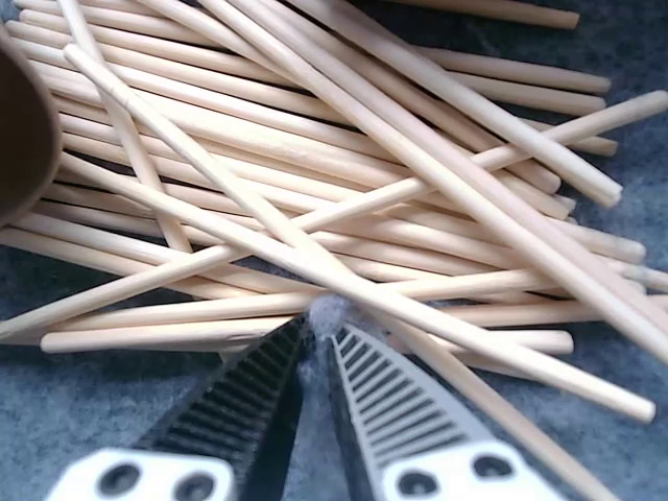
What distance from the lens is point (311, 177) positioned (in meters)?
0.14

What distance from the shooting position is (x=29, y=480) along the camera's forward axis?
0.482 feet

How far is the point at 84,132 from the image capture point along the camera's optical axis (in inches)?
5.79

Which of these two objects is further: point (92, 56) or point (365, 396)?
point (92, 56)

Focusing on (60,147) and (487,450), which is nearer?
(487,450)

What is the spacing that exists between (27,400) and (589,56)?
20.0 cm

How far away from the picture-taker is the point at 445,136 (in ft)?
0.43

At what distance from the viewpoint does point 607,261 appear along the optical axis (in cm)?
12.0

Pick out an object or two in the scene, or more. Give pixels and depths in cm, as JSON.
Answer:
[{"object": "chopsticks", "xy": [346, 209], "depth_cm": 12.4}]

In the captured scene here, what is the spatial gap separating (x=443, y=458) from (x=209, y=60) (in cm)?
13.1

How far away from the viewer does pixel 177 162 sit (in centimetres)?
14.1

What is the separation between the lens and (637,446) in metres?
0.12

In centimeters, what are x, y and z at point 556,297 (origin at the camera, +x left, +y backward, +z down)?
(-5.9, -12.5, 1.2)

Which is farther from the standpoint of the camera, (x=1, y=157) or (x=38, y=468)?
(x=38, y=468)

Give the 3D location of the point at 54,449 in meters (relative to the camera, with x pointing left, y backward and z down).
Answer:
(0.087, -0.146, 0.062)

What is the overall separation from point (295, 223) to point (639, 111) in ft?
0.30

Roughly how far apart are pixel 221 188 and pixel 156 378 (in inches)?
2.49

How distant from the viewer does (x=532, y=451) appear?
11.1cm
